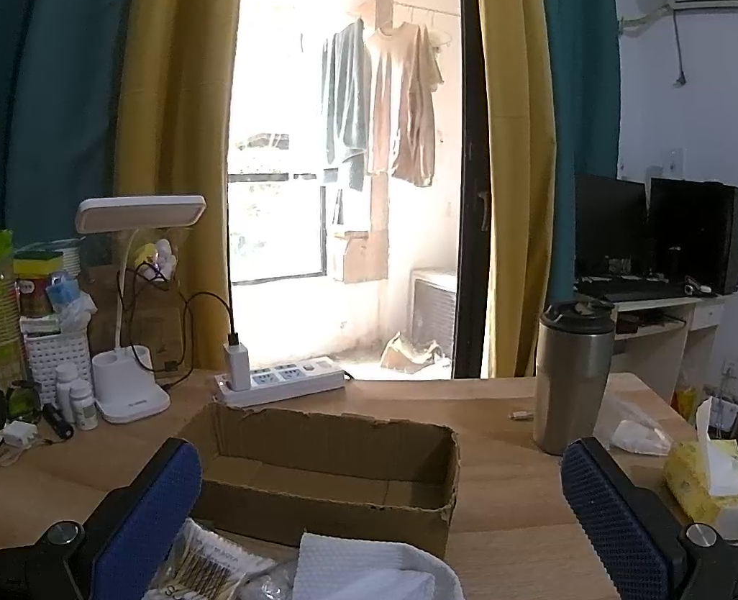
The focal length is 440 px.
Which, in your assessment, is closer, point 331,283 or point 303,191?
point 303,191

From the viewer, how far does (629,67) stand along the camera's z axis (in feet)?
5.834

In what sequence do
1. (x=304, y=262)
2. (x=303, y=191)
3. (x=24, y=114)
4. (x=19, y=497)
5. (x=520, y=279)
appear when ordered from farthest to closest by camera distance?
(x=304, y=262), (x=303, y=191), (x=520, y=279), (x=24, y=114), (x=19, y=497)

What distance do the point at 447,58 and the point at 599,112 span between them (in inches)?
28.26

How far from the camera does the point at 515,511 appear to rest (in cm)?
36.8

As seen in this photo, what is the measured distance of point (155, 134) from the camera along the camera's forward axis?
685 millimetres

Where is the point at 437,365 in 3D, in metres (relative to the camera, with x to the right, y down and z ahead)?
(0.387, 0.366, 2.465)

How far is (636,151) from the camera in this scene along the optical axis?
182.2 cm

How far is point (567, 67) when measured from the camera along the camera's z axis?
42.64 inches

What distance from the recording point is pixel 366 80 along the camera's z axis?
167.8cm

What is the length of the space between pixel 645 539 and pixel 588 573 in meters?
0.302

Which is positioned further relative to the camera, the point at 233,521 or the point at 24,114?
the point at 24,114

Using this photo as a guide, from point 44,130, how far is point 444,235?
1.582 meters

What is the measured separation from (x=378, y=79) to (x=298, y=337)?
1.421 meters

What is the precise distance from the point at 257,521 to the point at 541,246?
3.375 ft

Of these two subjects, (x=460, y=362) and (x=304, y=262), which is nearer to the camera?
(x=460, y=362)

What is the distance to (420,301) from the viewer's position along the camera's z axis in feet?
8.354

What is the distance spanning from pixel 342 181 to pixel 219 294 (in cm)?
110.3

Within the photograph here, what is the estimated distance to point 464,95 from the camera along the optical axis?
50.20 inches

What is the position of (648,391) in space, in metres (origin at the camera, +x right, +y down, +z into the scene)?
(0.439, 0.141, 0.588)

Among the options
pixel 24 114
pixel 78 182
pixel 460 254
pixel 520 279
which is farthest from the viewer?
pixel 460 254

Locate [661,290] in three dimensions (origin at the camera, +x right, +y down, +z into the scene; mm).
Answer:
(1042, -41, 1337)

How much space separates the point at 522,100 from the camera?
3.309 feet
